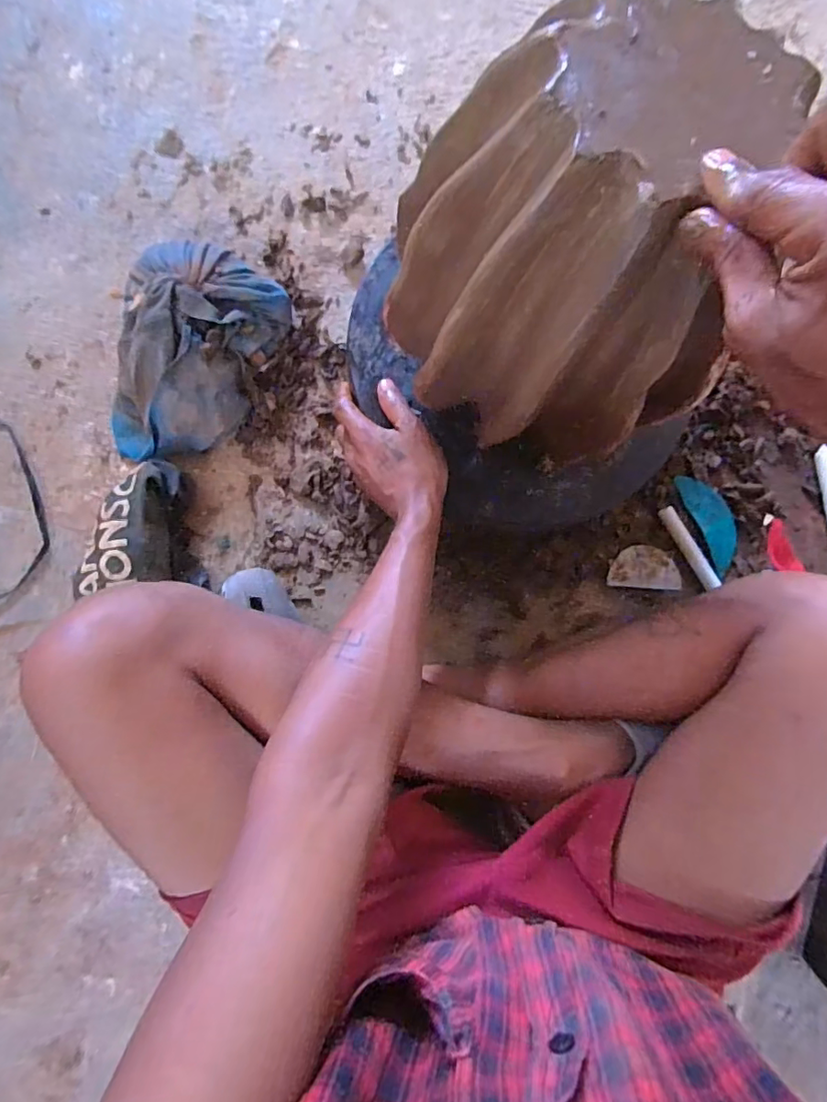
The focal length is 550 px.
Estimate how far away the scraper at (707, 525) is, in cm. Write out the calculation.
Edge pixels: (676, 476), (725, 576)
True size: about 12.5 cm
Apparent size = sqrt((725 - 676)^2 + (576 - 476)^2) = 111 px
Depth = focal length * true size / apparent size = 550 * 12.5 / 111 = 61.9 cm
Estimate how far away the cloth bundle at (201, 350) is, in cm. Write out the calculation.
Edge pixels: (198, 241), (198, 454)
True size: about 21.8 cm
Apparent size = 454 - 241 = 213 px
Depth = focal length * true size / apparent size = 550 * 21.8 / 213 = 56.3 cm
